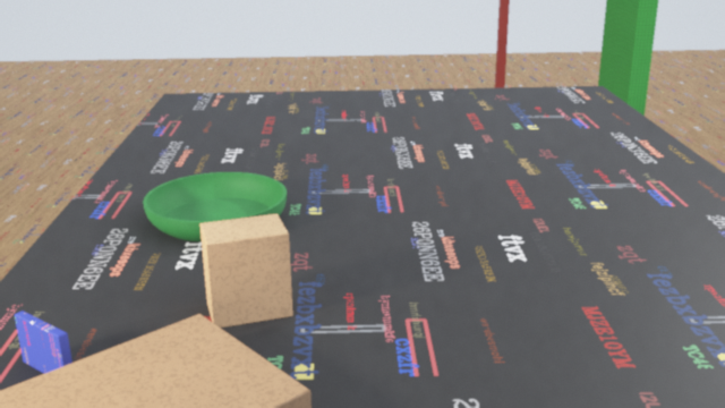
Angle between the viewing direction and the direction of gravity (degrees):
69
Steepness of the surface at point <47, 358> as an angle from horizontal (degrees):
90
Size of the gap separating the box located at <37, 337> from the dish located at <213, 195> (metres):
0.198
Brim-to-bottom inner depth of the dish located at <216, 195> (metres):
0.024
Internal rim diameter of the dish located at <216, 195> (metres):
0.135
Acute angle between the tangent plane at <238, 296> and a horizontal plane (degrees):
90
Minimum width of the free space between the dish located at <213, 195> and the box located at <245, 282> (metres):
0.104
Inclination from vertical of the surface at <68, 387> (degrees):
90
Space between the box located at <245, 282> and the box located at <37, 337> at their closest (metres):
0.106
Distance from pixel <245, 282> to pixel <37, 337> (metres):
0.147
